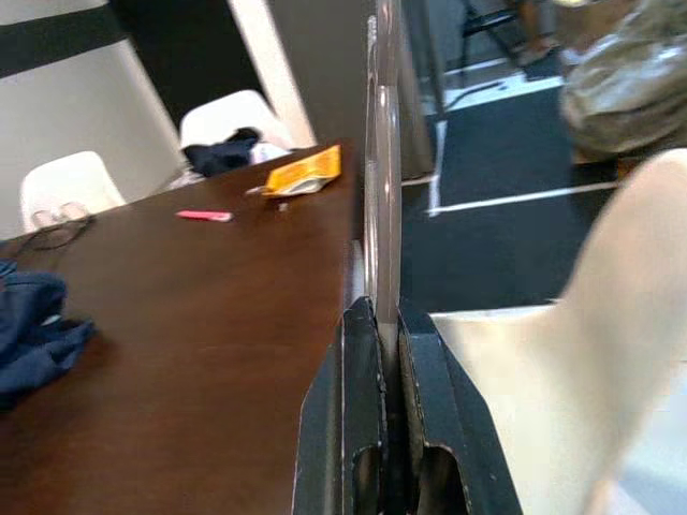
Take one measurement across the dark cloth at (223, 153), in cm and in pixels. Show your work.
Real size ~ 18.3 cm
Endpoints: (191, 164), (258, 142)
Size in the image = sqrt((258 - 191)**2 + (164 - 142)**2) = 71 px
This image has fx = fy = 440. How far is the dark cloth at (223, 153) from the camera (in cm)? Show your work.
Depth = focal length * real size / size in the image = 440 * 18.3 / 71 = 113.4 cm
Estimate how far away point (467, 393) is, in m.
0.073
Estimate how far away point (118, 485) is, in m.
0.309
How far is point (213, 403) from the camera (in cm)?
34.6
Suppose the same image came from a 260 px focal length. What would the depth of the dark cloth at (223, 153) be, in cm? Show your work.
Depth = focal length * real size / size in the image = 260 * 18.3 / 71 = 67.0 cm
